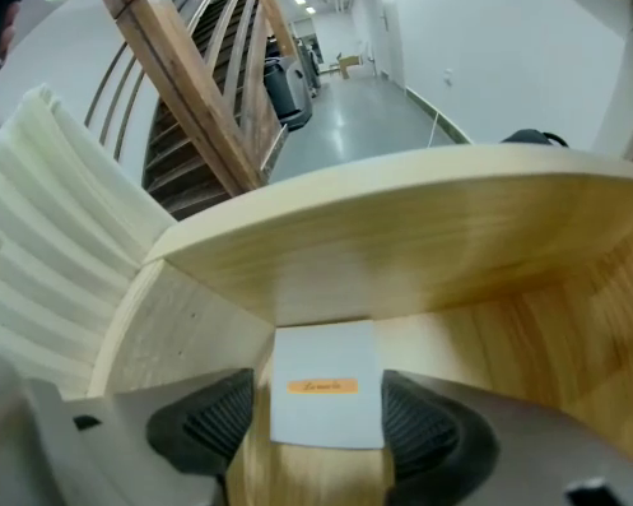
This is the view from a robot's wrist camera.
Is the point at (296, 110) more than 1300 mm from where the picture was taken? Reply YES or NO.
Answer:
YES.
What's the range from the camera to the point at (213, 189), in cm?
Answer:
It's roughly 121.7 cm from the lens.
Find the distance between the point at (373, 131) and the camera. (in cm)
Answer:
That's 141.9 cm.
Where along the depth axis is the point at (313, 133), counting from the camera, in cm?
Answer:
The depth is 167.1 cm.
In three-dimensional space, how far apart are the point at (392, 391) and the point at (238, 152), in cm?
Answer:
Roughly 95.9 cm.
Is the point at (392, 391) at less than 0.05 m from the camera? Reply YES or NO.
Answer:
NO.
